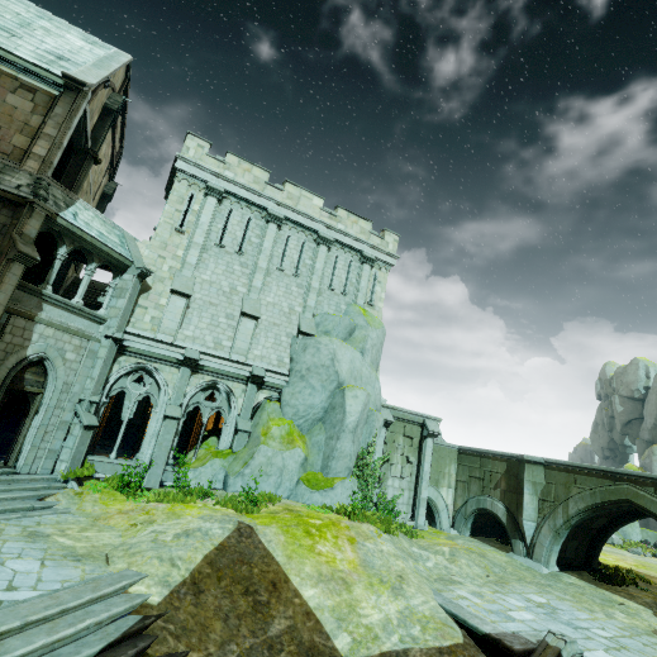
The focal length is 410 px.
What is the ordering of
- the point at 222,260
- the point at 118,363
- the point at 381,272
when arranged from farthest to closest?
the point at 381,272, the point at 222,260, the point at 118,363

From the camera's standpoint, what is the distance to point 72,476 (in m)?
15.4

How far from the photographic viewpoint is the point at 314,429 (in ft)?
65.5

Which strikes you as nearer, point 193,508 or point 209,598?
point 209,598

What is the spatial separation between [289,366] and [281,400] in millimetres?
1790

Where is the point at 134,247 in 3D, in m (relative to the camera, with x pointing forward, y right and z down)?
(18.44, -8.81, -3.76)

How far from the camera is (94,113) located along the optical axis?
18.9 metres

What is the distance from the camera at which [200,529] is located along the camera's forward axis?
1240 cm

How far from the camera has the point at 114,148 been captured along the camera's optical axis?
25907 mm

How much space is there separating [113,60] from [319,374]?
1840 cm

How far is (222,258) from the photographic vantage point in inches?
809

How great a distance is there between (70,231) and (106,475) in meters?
9.64

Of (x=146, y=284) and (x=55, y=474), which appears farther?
(x=146, y=284)

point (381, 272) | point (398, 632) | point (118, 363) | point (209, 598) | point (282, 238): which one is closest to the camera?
point (209, 598)

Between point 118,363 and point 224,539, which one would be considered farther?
point 118,363

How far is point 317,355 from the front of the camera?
20.6 m

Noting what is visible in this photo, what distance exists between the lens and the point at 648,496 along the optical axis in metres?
16.6

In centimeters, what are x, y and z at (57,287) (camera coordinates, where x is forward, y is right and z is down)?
(2222, -1467, -229)

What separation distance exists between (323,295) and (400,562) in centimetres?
1347

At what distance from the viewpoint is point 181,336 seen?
61.8 ft

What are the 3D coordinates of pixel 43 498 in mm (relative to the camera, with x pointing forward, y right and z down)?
(14180, -9449, 5554)

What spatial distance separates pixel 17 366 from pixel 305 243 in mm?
14241

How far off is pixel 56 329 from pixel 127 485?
652cm
